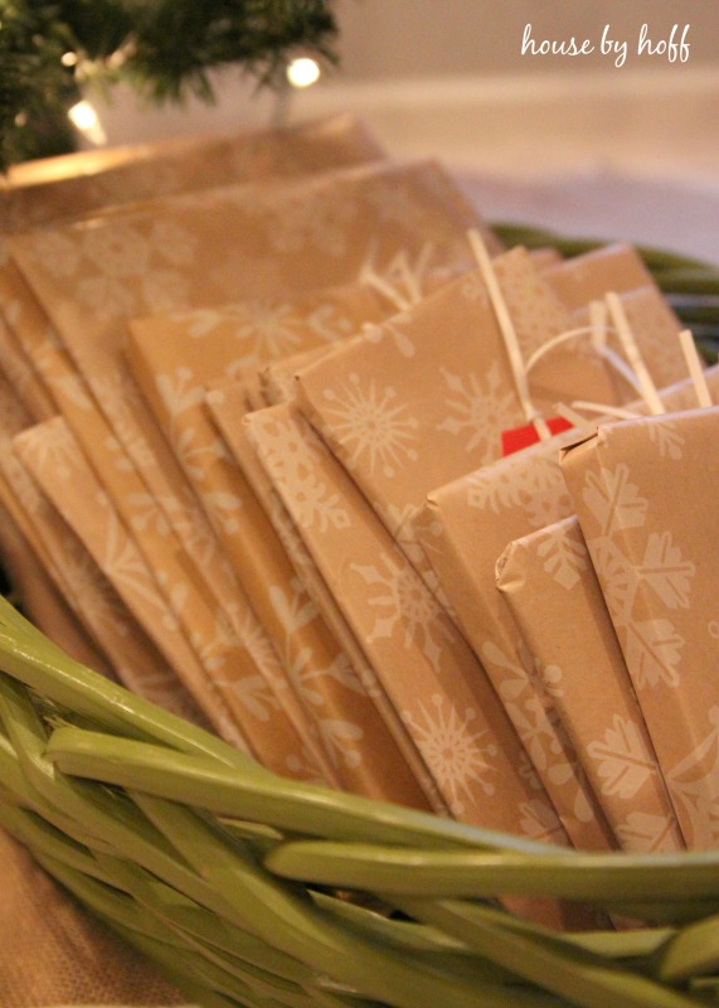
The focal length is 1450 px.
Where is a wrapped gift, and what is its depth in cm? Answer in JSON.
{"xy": [587, 679], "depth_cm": 46.3}
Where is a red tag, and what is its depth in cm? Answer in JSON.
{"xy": [530, 435], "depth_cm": 53.6}
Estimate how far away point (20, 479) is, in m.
0.583
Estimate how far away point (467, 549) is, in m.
0.477
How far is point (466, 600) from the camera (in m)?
0.480
